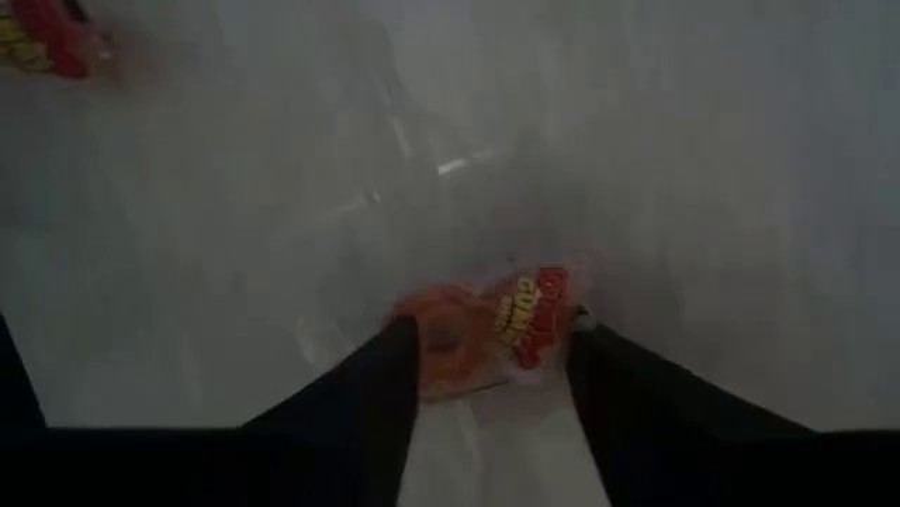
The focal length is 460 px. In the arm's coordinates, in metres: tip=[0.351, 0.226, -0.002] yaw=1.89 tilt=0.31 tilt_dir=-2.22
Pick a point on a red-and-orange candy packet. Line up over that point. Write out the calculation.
Red-and-orange candy packet: pixel (491, 331)
Spot straight below the gripper: (496, 333)
Offset right in the image ≈ 0.000 m
Offset up in the image ≈ 0.003 m
Image right, in the arm's axes = (cos(yaw), sin(yaw)) = (cos(1.89), sin(1.89)) = (-0.314, 0.949)
Image up, in the arm's axes = (-sin(yaw), cos(yaw)) = (-0.949, -0.314)
Move = offset right × image right + offset up × image up = 0.000 × (-0.314, 0.949) + 0.003 × (-0.949, -0.314) = (-0.003, -0.001) m
Target = tip + move = (0.351, 0.226) + (-0.003, -0.001) = (0.348, 0.225) m
Length of the move = √((-0.003)² + (-0.001)²) = 0.003 m
Lined up already (within 0.02 m)? 0.003 < 0.02, so yes
